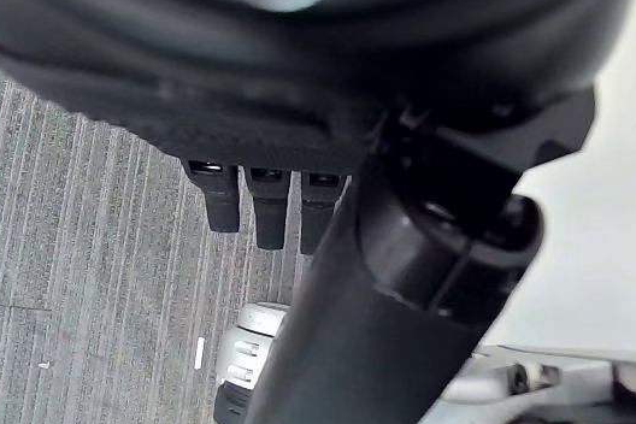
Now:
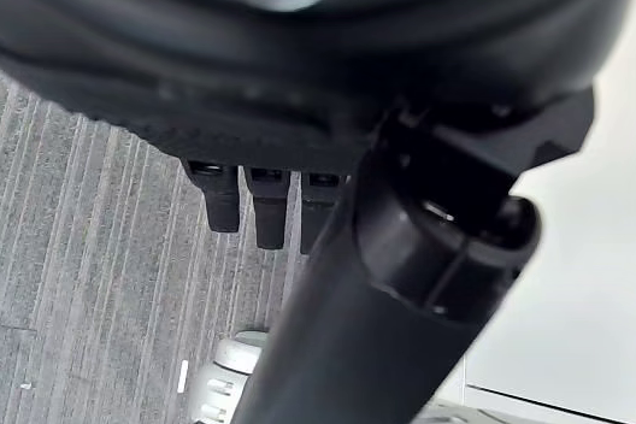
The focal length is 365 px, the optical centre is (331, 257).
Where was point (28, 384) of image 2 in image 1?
[46, 364]
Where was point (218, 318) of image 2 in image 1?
[232, 296]
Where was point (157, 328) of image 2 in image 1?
[171, 306]
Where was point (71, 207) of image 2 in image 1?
[79, 186]
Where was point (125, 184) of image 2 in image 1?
[133, 162]
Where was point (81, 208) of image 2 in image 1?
[89, 187]
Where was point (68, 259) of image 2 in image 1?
[79, 239]
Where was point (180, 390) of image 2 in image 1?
[197, 367]
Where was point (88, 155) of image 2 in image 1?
[94, 133]
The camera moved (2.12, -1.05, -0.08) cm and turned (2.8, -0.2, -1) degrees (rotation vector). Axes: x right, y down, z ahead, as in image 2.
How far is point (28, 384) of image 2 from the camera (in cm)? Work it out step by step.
Match in image 1: (46, 364)
Lens distortion: small
Corrected for the turn = (46, 364) rotated by (-2.8, 0.2, 1) degrees = (42, 378)
Parallax in x = 42 - 28 = 14 px
Pixels from centre = 42 - 331 = -289 px
Depth = (focal length × move right - pixels from centre × move ahead) / parallax = (365 × 2.12 - (-289) × (-0.08)) / 14 = (773.8 - 23.12) / 14 = 750.68 / 14 = 53.6 cm
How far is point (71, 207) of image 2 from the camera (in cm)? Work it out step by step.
Match in image 1: (79, 186)
Lens distortion: small
Corrected for the turn = (79, 186) rotated by (-2.8, 0.2, 1) degrees = (84, 200)
Parallax in x = 84 - 71 = 13 px
Pixels from centre = 84 - 331 = -247 px
Depth = (focal length × move right - pixels from centre × move ahead) / parallax = (365 × 2.12 - (-247) × (-0.08)) / 13 = (773.8 - 19.76) / 13 = 754.04 / 13 = 58.0 cm
